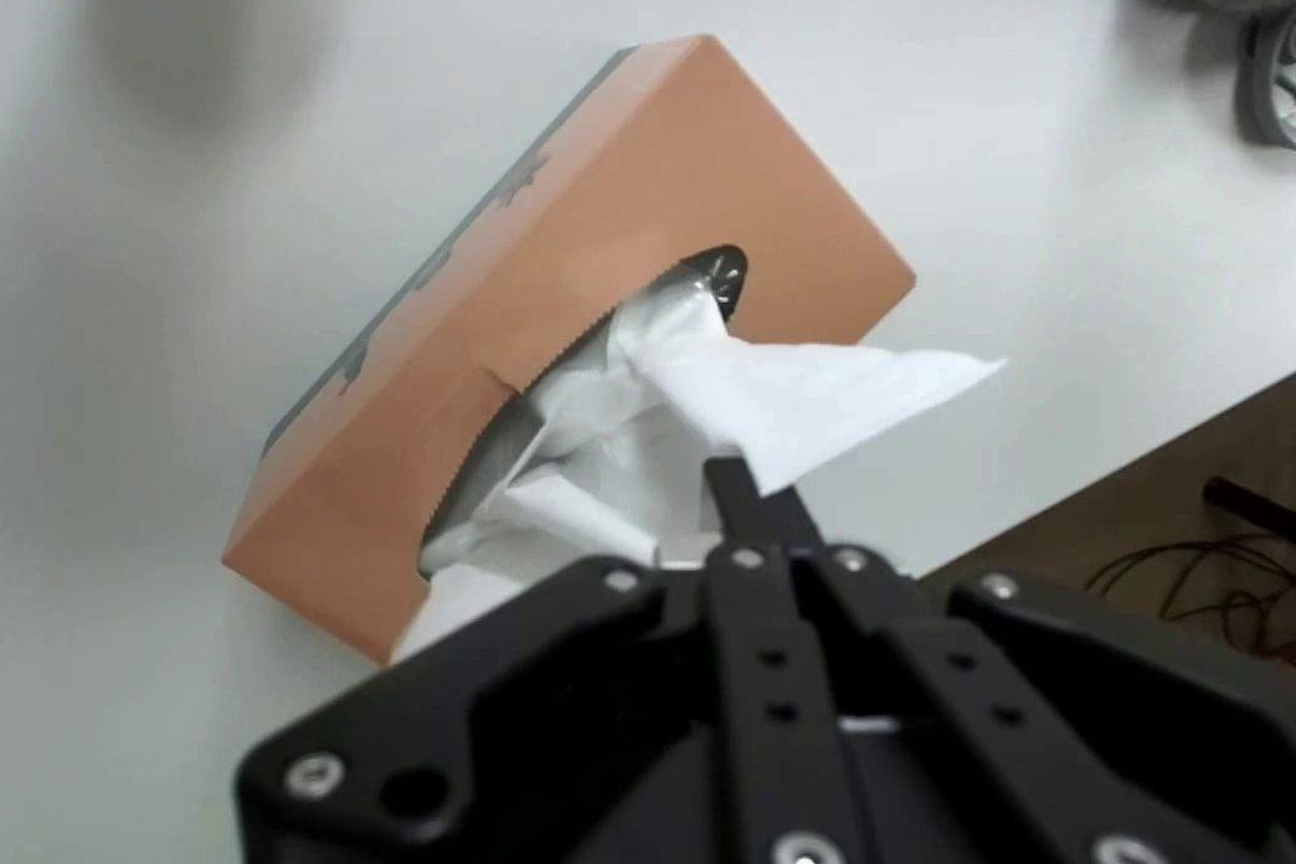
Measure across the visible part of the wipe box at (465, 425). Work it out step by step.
Physical size ~ 23.3 cm
Edge pixels: (270, 592), (801, 141)
Apparent size = sqrt((801 - 270)**2 + (592 - 141)**2) = 697 px
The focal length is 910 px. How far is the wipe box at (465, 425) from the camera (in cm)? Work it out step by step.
Distance from the camera = focal length * physical size / apparent size = 910 * 23.3 / 697 = 30.4 cm
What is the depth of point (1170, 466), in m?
1.48
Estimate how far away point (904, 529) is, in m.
0.50
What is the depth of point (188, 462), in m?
0.42
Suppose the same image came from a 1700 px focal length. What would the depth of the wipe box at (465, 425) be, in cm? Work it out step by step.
Distance from the camera = focal length * physical size / apparent size = 1700 * 23.3 / 697 = 56.8 cm
